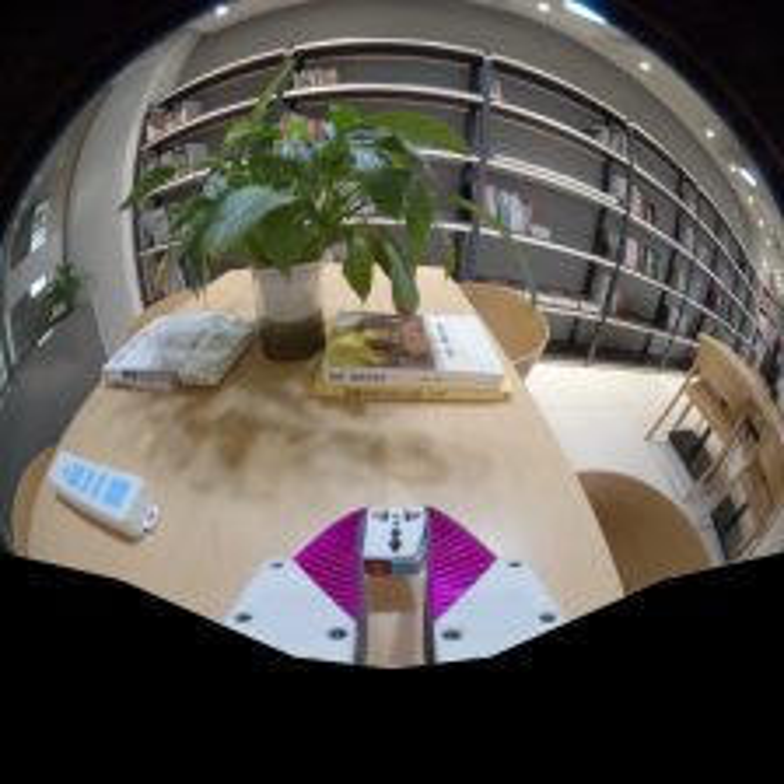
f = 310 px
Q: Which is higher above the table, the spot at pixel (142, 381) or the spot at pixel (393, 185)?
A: the spot at pixel (393, 185)
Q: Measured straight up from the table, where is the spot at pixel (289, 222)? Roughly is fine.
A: 19 cm
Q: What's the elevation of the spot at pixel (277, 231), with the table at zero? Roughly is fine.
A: 19 cm
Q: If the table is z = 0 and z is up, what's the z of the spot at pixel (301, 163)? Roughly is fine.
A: 24 cm
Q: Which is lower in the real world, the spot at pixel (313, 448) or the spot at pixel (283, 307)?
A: the spot at pixel (313, 448)
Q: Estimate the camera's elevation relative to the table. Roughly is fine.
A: 22 cm
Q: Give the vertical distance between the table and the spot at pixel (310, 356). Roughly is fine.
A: 0 cm
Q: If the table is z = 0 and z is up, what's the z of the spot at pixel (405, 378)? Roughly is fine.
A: 3 cm
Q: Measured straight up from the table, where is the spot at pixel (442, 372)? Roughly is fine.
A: 4 cm
